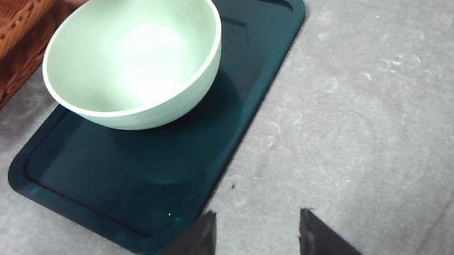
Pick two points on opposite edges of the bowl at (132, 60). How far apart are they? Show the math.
True size ~ 12.9 cm
Opposite edges: (44, 54), (219, 54)
Size in pixels = 219 - 44 = 175 px
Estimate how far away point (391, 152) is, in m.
0.265
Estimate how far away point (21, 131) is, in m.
0.315
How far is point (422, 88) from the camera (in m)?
0.289
